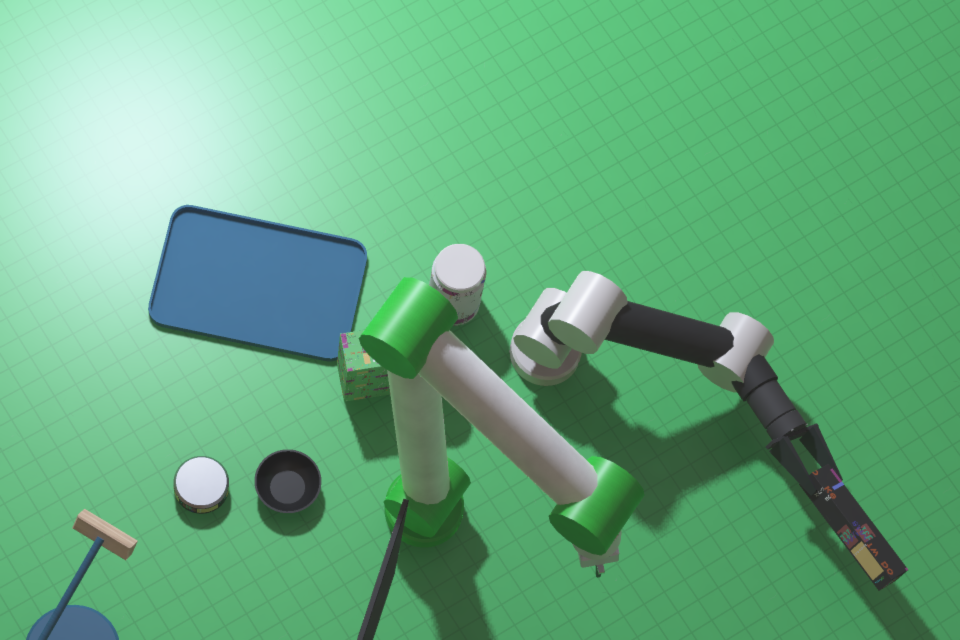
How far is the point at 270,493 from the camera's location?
4435 millimetres

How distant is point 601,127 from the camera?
185.65 inches

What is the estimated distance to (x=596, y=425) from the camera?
452.5 centimetres

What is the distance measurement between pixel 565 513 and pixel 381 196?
908 millimetres

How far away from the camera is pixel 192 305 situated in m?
4.539

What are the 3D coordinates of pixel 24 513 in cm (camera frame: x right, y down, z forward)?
(-69.6, 29.6, 439.6)

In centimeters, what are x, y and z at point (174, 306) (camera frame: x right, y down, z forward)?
(-48.2, -2.1, 453.6)

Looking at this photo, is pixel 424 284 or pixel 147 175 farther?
pixel 147 175

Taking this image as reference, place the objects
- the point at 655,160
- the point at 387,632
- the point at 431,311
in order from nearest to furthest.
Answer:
the point at 431,311 → the point at 387,632 → the point at 655,160

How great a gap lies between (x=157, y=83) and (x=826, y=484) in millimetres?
1266

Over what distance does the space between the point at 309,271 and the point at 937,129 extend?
1.074 meters

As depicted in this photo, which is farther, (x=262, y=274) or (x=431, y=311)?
(x=262, y=274)

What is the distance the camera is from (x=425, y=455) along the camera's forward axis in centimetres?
414.8

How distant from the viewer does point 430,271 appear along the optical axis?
15.083 feet

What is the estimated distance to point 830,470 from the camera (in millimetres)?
4394

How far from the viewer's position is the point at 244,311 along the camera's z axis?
178.86 inches

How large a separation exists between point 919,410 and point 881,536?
11.69 inches
